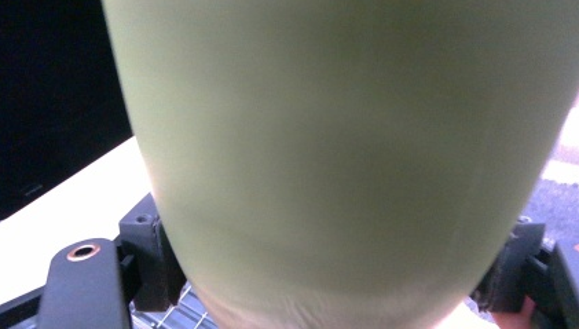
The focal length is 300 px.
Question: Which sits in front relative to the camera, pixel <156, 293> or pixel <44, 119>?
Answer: pixel <156, 293>

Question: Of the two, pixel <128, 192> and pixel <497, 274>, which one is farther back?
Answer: pixel <128, 192>

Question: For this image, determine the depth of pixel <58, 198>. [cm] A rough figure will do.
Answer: 41

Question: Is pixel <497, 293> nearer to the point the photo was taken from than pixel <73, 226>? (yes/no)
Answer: Yes.

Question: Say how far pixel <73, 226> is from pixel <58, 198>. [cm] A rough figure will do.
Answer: 7

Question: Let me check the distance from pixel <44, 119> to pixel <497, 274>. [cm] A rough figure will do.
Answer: 121

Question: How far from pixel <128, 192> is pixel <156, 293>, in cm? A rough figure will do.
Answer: 40

